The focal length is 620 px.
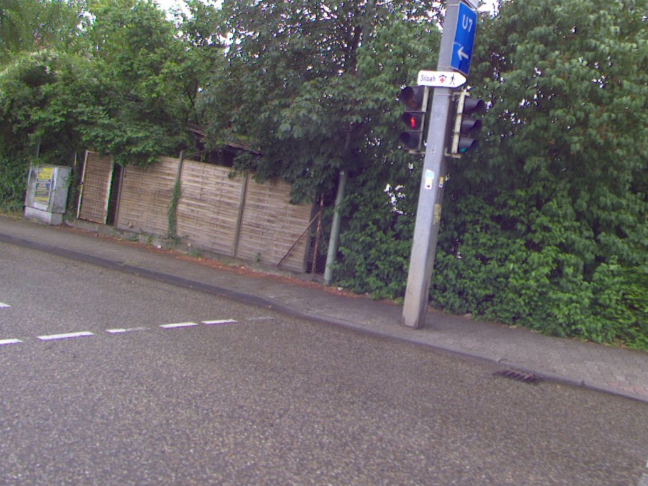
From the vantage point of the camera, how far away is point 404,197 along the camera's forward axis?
1144 centimetres

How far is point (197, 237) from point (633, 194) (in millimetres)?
8840

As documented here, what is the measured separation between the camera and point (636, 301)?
8.87 m

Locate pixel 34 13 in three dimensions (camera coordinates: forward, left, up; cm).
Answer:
(1770, 788, 608)

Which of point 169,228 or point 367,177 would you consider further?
point 169,228

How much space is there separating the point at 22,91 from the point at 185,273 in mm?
7293

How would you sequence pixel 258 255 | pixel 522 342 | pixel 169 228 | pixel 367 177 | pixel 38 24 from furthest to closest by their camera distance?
pixel 38 24, pixel 169 228, pixel 258 255, pixel 367 177, pixel 522 342

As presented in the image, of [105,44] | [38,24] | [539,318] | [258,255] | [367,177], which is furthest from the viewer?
[105,44]

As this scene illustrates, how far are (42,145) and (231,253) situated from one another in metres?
6.92

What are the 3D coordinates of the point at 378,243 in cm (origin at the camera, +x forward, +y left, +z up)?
(1079, -97, 1)

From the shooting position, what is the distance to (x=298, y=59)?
12.1 metres

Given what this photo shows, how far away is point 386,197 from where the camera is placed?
10562 millimetres

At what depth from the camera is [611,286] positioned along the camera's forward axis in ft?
29.1

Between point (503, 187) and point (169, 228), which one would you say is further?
point (169, 228)

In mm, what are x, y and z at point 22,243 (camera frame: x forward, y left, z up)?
(13171, 5976, 24)

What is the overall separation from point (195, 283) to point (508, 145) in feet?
17.9

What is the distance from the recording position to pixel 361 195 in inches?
442

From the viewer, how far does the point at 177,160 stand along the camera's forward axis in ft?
46.3

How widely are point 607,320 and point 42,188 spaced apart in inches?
525

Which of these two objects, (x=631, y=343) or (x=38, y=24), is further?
(x=38, y=24)

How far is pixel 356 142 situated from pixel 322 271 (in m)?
3.09

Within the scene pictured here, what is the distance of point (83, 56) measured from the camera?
61.0ft

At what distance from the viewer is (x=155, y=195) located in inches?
573
